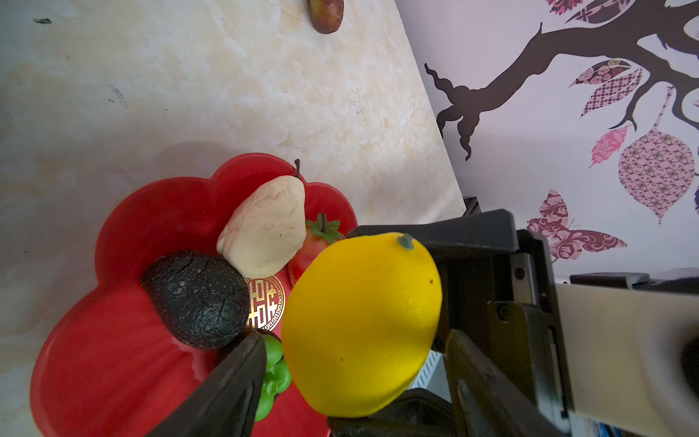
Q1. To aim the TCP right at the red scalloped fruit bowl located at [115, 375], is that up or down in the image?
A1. down

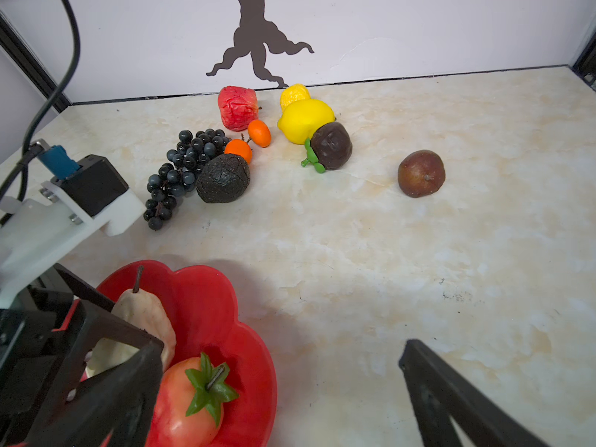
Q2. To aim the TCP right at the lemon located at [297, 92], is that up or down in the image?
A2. up

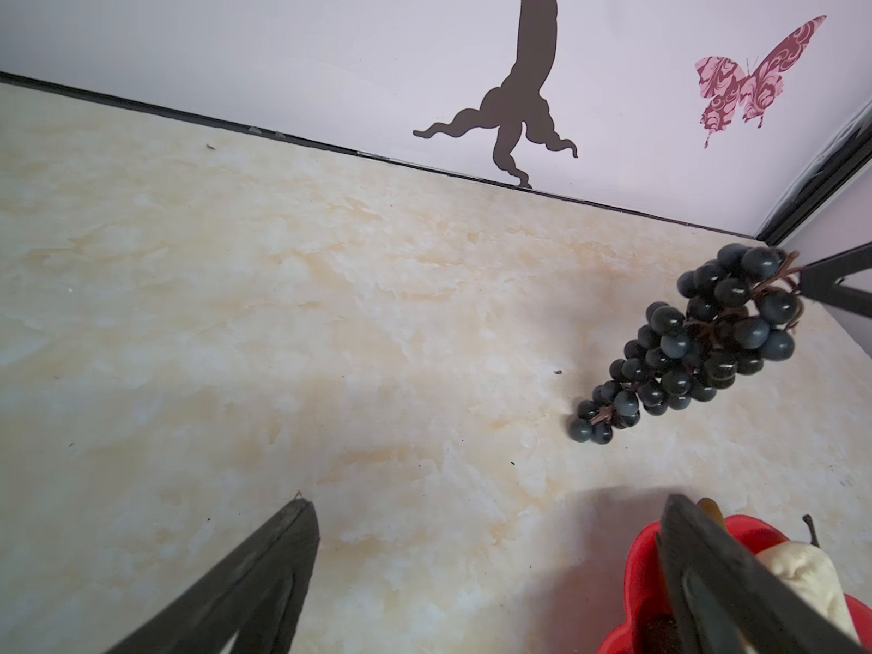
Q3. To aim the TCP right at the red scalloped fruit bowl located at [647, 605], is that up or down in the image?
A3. down

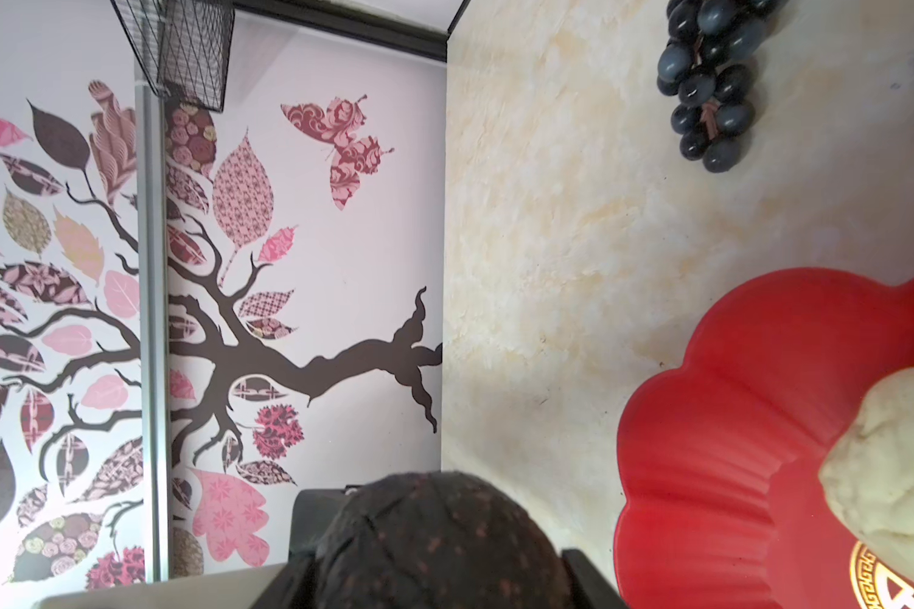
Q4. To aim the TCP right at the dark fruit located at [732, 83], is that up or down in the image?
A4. up

